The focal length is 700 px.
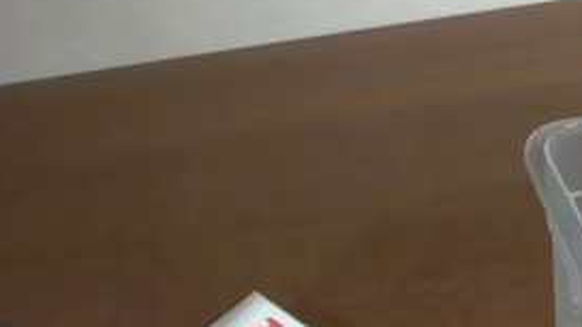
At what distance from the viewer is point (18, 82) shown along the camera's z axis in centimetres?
64.9

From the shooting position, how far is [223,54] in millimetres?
622

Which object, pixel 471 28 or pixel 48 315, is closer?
pixel 48 315

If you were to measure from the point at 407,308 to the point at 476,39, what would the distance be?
30.1cm

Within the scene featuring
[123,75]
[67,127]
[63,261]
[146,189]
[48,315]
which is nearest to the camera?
[48,315]

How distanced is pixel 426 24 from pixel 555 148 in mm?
373

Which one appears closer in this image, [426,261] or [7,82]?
[426,261]

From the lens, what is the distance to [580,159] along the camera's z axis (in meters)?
0.254

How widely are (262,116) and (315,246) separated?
0.159 m

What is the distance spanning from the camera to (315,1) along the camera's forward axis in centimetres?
60.2

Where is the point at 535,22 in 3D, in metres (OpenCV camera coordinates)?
(0.209, -0.120, 0.565)

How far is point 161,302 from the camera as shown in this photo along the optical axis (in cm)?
37.1

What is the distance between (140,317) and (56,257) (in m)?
0.084

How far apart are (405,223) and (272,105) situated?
0.178m

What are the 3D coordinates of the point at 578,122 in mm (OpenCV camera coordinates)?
(109, -15, 252)

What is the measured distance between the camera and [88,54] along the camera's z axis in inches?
24.93

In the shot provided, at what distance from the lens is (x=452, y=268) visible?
347 millimetres

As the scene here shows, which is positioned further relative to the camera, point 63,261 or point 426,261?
point 63,261

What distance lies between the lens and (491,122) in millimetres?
449

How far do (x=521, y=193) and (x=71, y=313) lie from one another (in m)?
0.248

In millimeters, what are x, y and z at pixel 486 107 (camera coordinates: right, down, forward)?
(135, -38, 465)

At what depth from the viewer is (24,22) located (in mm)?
618

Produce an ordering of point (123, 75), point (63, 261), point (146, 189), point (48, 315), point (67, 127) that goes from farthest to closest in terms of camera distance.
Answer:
point (123, 75)
point (67, 127)
point (146, 189)
point (63, 261)
point (48, 315)
